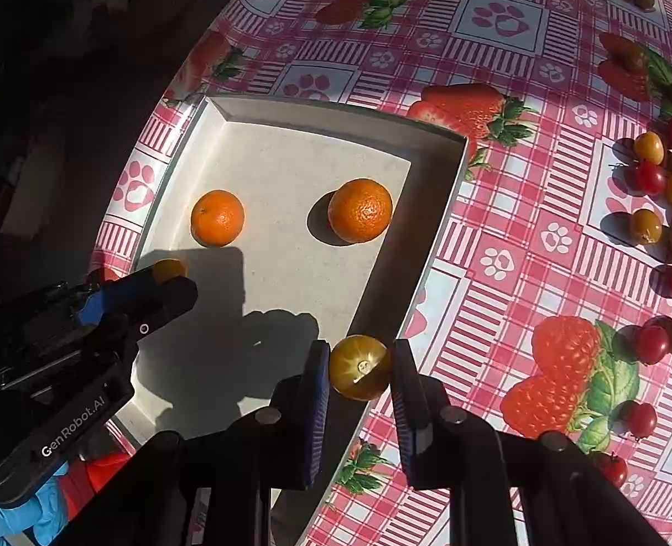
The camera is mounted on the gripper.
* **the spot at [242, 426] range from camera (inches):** 2.9
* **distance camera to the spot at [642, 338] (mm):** 134
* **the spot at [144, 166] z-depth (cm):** 26.6
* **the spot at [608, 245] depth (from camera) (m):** 0.157
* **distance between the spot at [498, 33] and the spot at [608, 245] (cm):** 18.2
